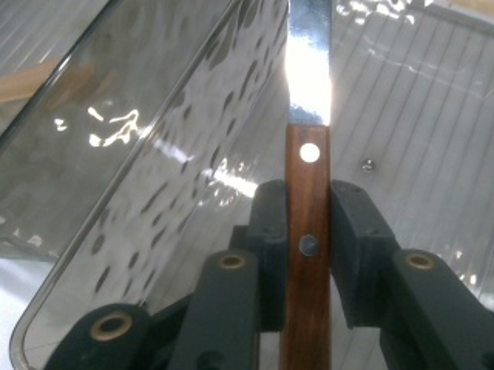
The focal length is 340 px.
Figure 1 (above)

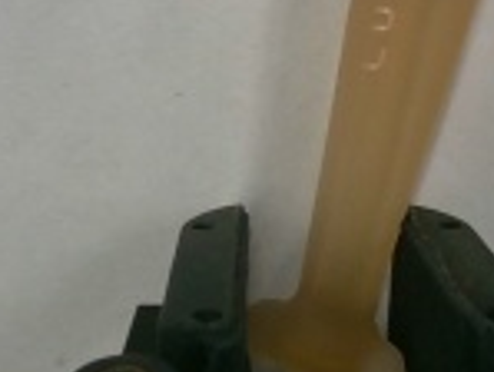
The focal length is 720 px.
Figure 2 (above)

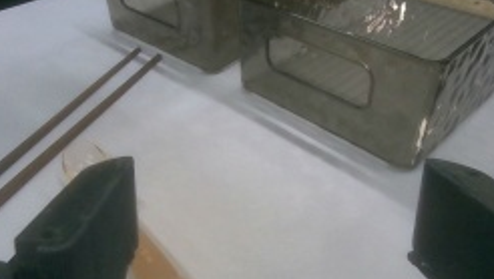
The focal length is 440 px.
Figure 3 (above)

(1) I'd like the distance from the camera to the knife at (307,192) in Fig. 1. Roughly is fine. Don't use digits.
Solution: Eighty-three millimetres
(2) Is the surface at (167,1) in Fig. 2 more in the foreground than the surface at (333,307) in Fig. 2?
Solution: No
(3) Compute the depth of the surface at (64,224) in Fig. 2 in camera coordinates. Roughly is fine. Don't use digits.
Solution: One hundred twelve millimetres
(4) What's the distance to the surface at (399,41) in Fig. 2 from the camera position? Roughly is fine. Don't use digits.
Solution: Ninety-four millimetres
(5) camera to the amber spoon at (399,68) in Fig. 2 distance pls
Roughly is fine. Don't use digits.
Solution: Ninety-four millimetres
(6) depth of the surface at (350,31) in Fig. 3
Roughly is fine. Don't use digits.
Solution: Four hundred nineteen millimetres
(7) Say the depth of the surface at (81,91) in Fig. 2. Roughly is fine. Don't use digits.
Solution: One hundred fourteen millimetres
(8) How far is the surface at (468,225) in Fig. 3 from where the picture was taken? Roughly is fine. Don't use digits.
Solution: Eighty-three millimetres
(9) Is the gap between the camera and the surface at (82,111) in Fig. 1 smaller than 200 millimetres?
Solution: Yes
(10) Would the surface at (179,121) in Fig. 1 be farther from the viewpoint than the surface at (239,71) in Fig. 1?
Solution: No
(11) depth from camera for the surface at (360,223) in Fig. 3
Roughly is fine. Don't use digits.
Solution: Two hundred forty-one millimetres
